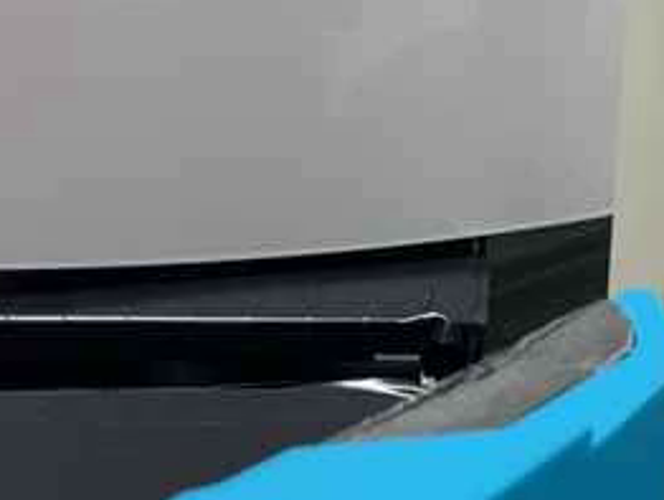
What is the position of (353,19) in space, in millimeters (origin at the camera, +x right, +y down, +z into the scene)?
(6, -67, 332)

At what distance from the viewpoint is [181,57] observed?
1.089ft

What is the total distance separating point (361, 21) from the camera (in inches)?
13.10

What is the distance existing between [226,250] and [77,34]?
0.247 feet

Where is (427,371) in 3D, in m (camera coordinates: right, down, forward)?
(0.026, 0.034, 0.318)

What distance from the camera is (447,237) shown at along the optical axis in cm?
36.0

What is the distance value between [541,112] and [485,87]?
20mm

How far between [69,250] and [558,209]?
148 millimetres

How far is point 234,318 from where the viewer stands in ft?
1.075

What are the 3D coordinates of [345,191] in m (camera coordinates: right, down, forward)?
(0.004, -0.018, 0.351)

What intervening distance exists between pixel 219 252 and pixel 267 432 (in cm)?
9.7

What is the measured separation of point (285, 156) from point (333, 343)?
2.37 inches

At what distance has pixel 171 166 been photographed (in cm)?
34.3

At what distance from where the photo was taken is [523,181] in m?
0.356

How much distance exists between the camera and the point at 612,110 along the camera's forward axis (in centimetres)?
35.0

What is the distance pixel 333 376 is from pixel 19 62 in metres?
0.122

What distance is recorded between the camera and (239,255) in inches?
13.98

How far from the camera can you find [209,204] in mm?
348
